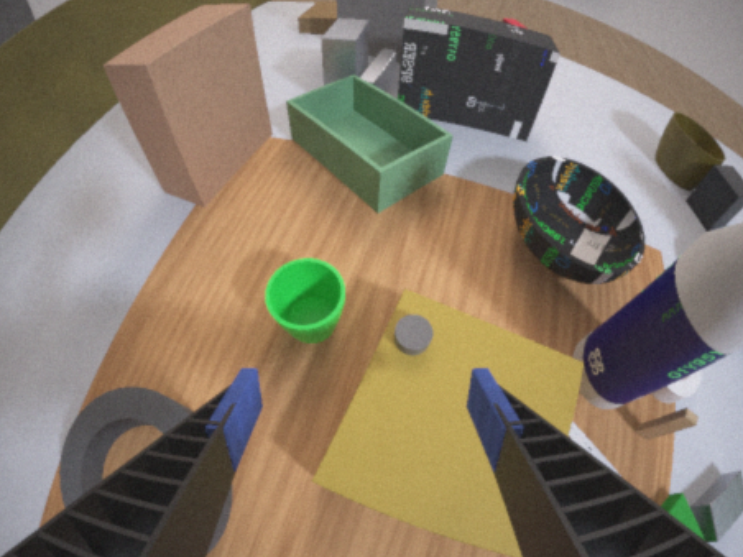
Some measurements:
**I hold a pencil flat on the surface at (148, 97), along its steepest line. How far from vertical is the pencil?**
1°

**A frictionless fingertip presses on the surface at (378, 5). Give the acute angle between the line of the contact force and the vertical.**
90°

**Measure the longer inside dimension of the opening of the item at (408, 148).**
118 mm

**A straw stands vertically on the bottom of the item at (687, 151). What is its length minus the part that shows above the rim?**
64 mm

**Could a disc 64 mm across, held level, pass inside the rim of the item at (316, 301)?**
no

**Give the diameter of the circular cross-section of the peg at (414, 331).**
20 mm

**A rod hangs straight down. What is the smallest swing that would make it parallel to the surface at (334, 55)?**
0°

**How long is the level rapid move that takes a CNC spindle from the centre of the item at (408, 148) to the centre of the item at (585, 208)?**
189 mm

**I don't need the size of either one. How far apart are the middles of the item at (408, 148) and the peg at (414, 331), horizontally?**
191 mm

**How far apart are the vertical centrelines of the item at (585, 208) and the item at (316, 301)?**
210 mm

